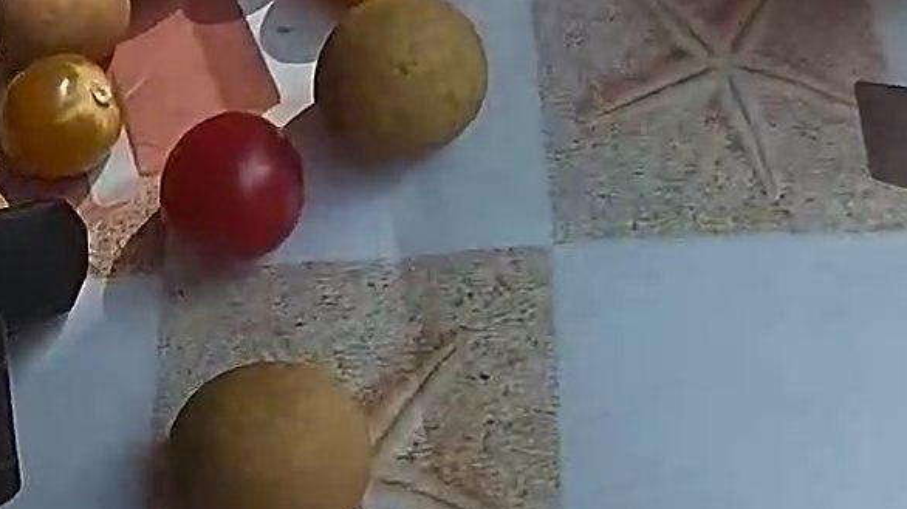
Sliding a ruler held flat across the picture from its top edge downward, which of the red tomato at (232, 181) or the tan fruit at (266, 446) does the ruler reach first?
the red tomato
Say someone nudges the tan fruit at (266, 446) straight away from the middle of the picture. Would it slide right or left?
left
Which direction, right or left, would you tug the tan fruit at (266, 446) to get it nearer the middle of the image?
right
